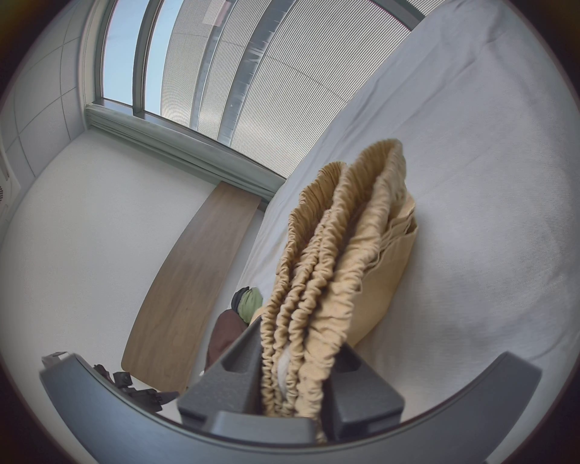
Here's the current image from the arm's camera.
From the lens, pixel (224, 184) is about 1.240 m away.
From the lens, pixel (324, 157) is about 0.506 m away.
From the lens, pixel (410, 349) is about 0.080 m away.
From the lens, pixel (305, 125) is about 0.894 m away.
From the lens, pixel (251, 260) is about 0.802 m away.
